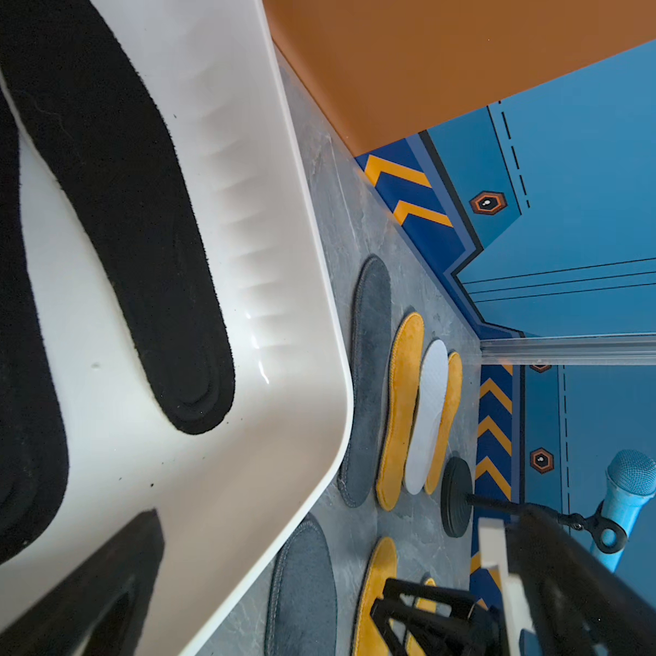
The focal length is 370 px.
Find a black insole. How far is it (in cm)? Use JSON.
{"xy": [93, 121], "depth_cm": 19.0}
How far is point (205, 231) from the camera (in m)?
0.253
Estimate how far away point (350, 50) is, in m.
0.343
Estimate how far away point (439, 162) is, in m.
0.437
